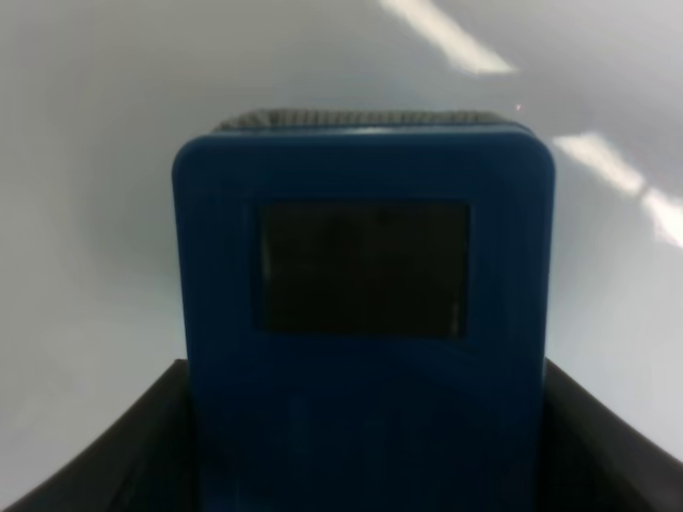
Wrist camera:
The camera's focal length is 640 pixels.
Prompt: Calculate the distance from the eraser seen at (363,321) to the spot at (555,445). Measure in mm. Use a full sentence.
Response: Between the eraser seen at (363,321) and the spot at (555,445), the distance is 38 mm.

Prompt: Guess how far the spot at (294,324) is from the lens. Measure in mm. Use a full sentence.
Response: The z-distance from the camera to the spot at (294,324) is 103 mm.

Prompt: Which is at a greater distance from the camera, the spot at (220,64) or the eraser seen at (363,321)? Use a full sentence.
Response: Between the spot at (220,64) and the eraser seen at (363,321), the one lying at greater depth is the spot at (220,64).

